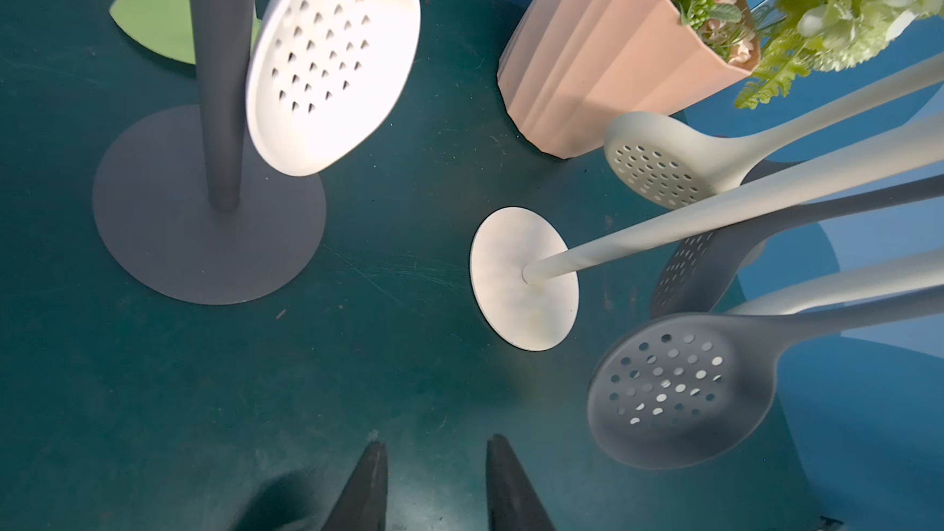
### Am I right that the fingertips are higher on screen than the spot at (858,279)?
no

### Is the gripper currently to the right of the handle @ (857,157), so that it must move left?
no

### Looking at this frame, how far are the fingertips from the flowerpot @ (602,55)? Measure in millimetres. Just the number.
318

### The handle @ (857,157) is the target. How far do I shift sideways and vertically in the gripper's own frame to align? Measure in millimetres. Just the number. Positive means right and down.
[196, -45]

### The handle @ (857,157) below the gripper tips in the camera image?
no

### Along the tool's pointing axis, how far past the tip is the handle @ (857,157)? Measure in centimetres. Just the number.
10.4

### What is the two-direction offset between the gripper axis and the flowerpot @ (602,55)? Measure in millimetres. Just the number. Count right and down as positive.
[140, -81]

